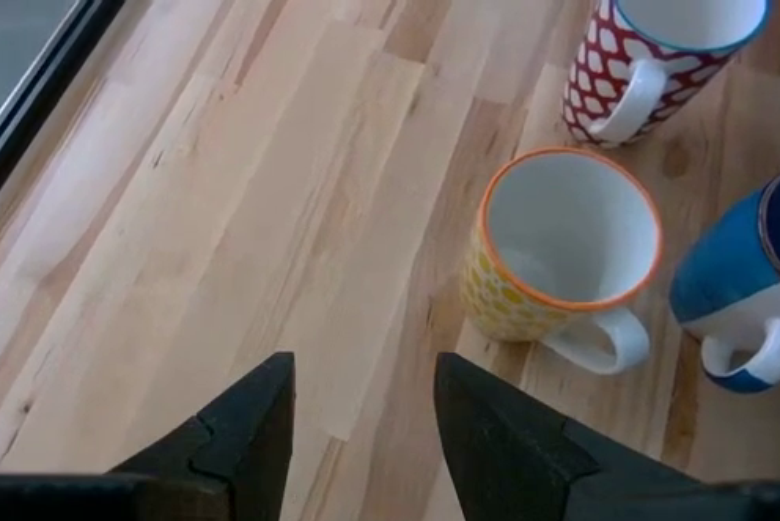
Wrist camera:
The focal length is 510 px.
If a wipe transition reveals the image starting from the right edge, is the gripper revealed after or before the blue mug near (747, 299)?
After
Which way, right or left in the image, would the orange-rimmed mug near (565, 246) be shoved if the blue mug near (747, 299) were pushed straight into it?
Left
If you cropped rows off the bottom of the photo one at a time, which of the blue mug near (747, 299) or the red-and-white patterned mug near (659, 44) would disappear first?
The blue mug
